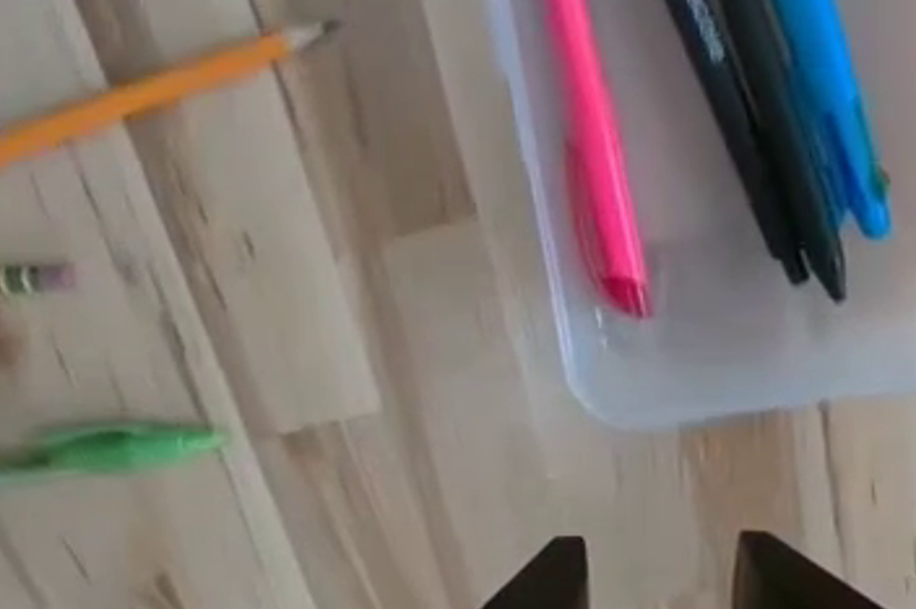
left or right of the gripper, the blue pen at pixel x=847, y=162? Right.
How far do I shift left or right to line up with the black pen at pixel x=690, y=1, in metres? 0.02 metres to the right.
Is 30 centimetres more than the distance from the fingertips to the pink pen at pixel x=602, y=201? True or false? True.
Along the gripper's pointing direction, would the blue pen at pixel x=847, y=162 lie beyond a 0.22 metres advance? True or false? False.
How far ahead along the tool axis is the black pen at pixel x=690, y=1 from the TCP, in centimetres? 14 centimetres.
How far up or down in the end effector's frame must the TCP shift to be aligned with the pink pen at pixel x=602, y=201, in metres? 0.03 metres up.
